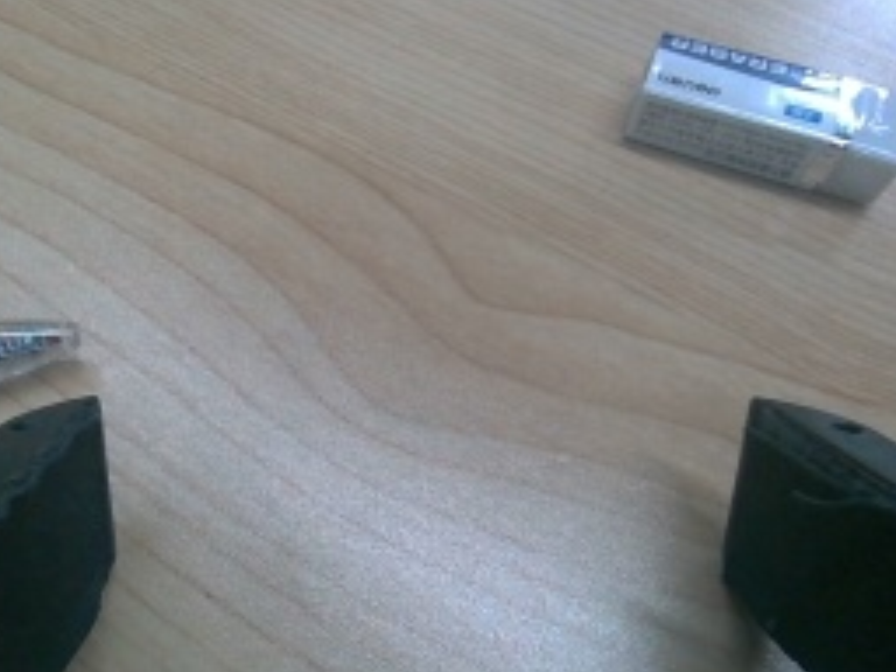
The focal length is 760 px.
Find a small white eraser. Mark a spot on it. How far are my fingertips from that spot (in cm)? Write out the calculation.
Where the fingertips would meet: pixel (412, 439), depth ≈ 11.2 cm
Small white eraser: pixel (810, 127), depth ≈ 12.4 cm
Forward = object depth − fingertip depth = 12.4 − 11.2 = 1.2 cm
Right of the fingertips ≈ 6.6 cm
Down from the fingertips ≈ -5.0 cm
Total distance = √(forward² + right² + down²) = √(1.2² + 6.6² + (-5.0)²) = 8.4 cm
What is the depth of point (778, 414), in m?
0.082
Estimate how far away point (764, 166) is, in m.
0.130
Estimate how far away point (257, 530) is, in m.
0.104
